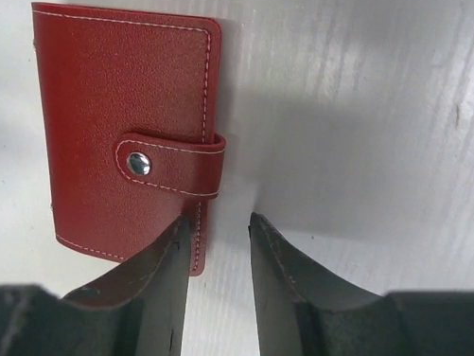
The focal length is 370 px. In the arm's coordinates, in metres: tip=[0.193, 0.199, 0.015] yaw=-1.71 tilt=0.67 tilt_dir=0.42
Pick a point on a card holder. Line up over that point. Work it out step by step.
Card holder: at (127, 78)
Where the gripper would land: (226, 211)
Error right in the picture ≈ -0.034 m
Error up in the picture ≈ 0.056 m
Picture right, in the arm's axes = (cos(yaw), sin(yaw)) = (cos(-1.71), sin(-1.71)) = (-0.139, -0.990)
Picture up, in the arm's axes = (-sin(yaw), cos(yaw)) = (0.990, -0.139)
Move = error right × picture right + error up × picture up = -0.034 × (-0.139, -0.990) + 0.056 × (0.990, -0.139) = (0.060, 0.026) m
Target = tip + move = (0.193, 0.199) + (0.060, 0.026) = (0.253, 0.225) m
Length of the move = √(0.060² + 0.026²) = 0.065 m
Already lined up (within 0.02 m)? 0.065 ≥ 0.02, so no
